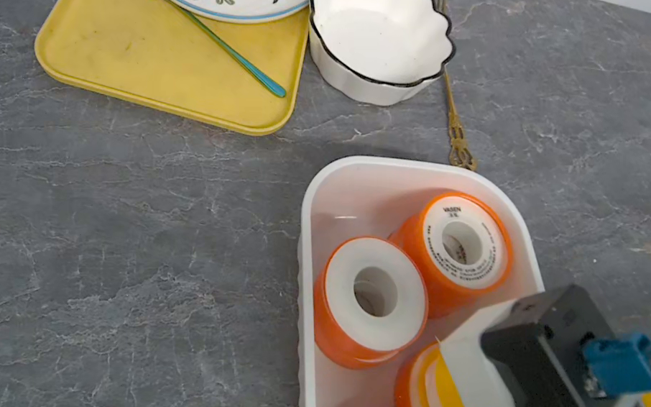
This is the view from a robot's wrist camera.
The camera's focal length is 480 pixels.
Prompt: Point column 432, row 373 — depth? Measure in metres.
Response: 0.315

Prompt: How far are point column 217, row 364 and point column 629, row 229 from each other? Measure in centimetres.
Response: 38.8

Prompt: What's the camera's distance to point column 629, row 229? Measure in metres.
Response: 0.475

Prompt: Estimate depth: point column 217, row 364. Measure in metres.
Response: 0.325

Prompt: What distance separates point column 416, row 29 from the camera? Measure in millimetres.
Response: 485

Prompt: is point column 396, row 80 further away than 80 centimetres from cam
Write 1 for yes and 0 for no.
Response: 0

